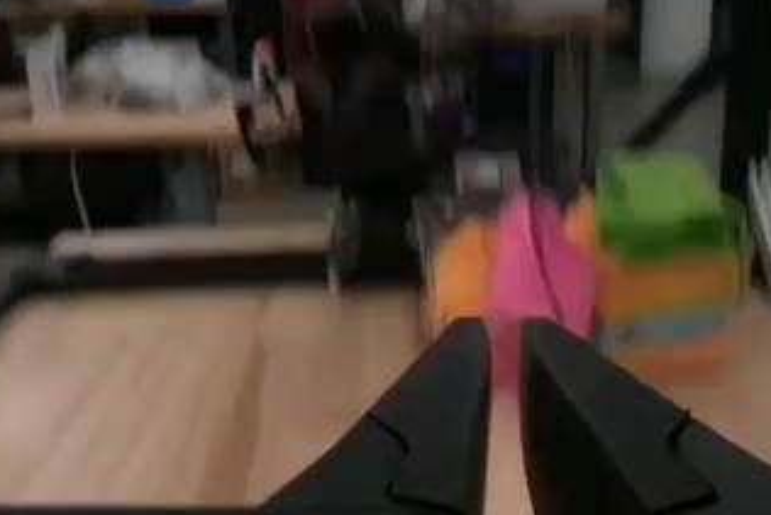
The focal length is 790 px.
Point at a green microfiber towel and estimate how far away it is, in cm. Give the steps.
Position in the image: (664, 213)
Opposite edges: (598, 207), (733, 207)
Apparent span = 733 - 598 = 135 px
Physical span ≈ 10.4 cm
Depth = focal length · physical span / apparent span = 790 · 10.4 / 135 = 60.9 cm
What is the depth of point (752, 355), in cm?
64.6
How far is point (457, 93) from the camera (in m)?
0.61
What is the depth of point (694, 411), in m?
0.57
